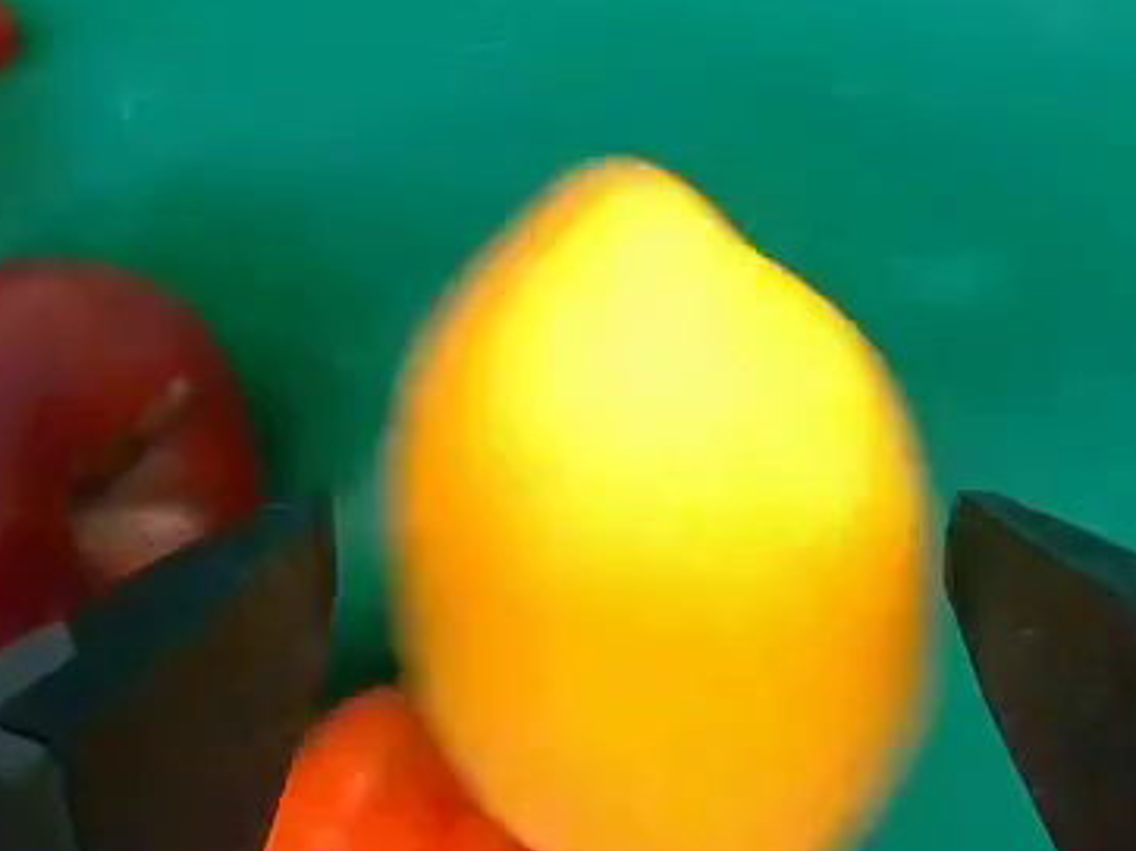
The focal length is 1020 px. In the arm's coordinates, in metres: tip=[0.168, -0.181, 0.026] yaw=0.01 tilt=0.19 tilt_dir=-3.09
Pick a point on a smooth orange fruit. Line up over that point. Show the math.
Smooth orange fruit: at (657, 497)
Spot straight below the gripper: (655, 544)
Offset right in the picture ≈ 0.001 m
Offset up in the picture ≈ 0.008 m
Picture right, in the arm's axes = (cos(yaw), sin(yaw)) = (cos(0.01), sin(0.01)) = (1.000, 0.010)
Picture up, in the arm's axes = (-sin(yaw), cos(yaw)) = (-0.010, 1.000)
Move = offset right * picture right + offset up * picture up = 0.001 * (1.000, 0.010) + 0.008 * (-0.010, 1.000) = (0.001, 0.008) m
Target = tip + move = (0.168, -0.181) + (0.001, 0.008) = (0.169, -0.173) m
Distance to move = sqrt(0.001^2 + 0.008^2) = 0.008 m
Lined up before the move (within 0.02 m)? 0.008 < 0.02, so yes
